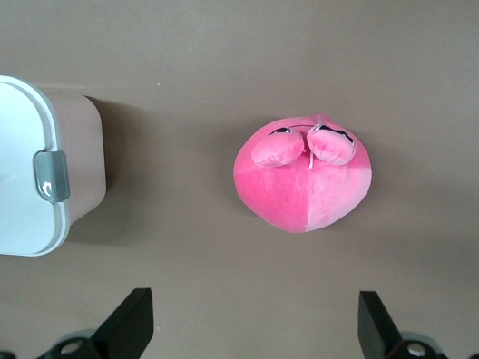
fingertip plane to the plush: 26 cm.
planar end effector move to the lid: Left: 30 cm and up: 2 cm.
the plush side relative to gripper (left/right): Right.
